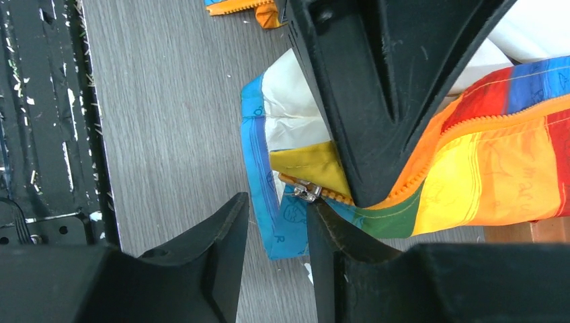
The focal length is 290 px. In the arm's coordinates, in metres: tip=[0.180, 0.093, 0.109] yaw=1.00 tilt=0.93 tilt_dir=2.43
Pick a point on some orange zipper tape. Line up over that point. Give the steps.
Orange zipper tape: at (493, 122)
Spot straight below the gripper: (256, 191)
Offset right in the picture ~ 0.146 m
Offset up in the picture ~ 0.047 m
Picture right, in the arm's axes = (cos(yaw), sin(yaw)) = (cos(1.00), sin(1.00)) = (0.540, 0.841)
Picture up, in the arm's axes = (-sin(yaw), cos(yaw)) = (-0.841, 0.540)
Move = offset right * picture right + offset up * picture up = 0.146 * (0.540, 0.841) + 0.047 * (-0.841, 0.540) = (0.039, 0.148) m
New position = tip + move = (0.180, 0.093) + (0.039, 0.148) = (0.219, 0.241) m
Distance to move = sqrt(0.039**2 + 0.148**2) = 0.153 m
Already lined up (within 0.02 m)? 0.153 >= 0.02, so no
